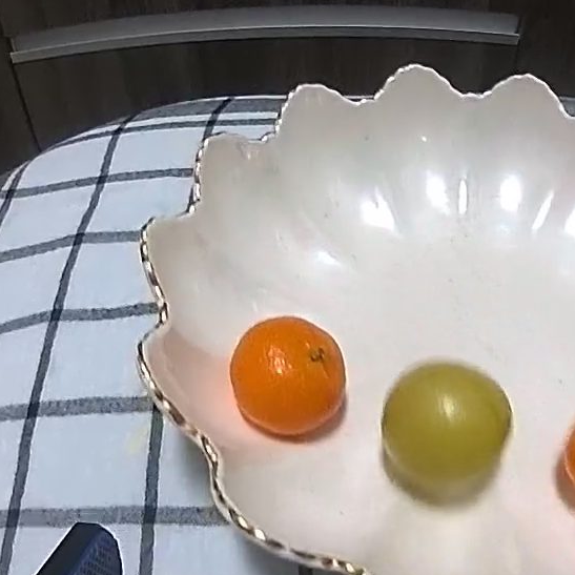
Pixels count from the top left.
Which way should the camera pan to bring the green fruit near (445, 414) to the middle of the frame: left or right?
Right.
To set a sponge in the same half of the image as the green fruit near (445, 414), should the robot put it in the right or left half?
Right.
